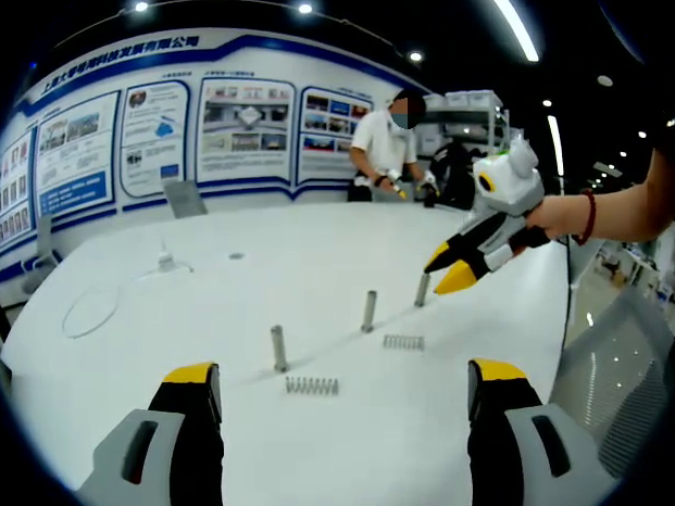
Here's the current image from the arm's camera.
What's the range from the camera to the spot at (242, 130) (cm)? 180.3 centimetres
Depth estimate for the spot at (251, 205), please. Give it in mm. 2125 millimetres
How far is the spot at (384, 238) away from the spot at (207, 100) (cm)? 203.2 centimetres
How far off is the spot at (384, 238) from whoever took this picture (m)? 0.703 metres
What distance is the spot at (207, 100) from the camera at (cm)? 148.8 centimetres
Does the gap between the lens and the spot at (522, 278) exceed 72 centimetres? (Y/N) N
